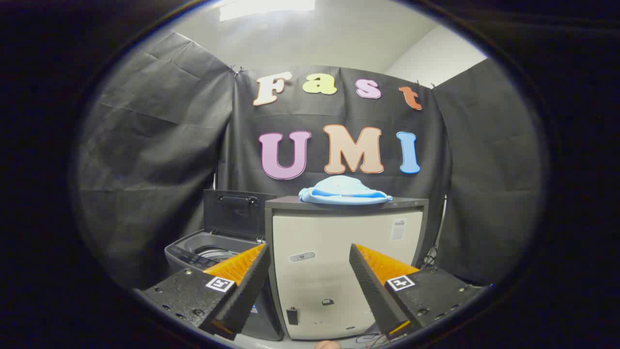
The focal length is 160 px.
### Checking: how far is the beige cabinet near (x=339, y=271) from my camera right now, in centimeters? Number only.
30.9

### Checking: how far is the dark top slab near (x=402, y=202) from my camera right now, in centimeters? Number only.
32.1

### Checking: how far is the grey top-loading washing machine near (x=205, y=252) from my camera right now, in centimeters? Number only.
47.5

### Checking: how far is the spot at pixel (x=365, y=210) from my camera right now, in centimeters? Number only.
32.0

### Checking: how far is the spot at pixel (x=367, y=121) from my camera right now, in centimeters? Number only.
83.7

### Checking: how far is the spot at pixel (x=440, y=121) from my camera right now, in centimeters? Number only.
85.9

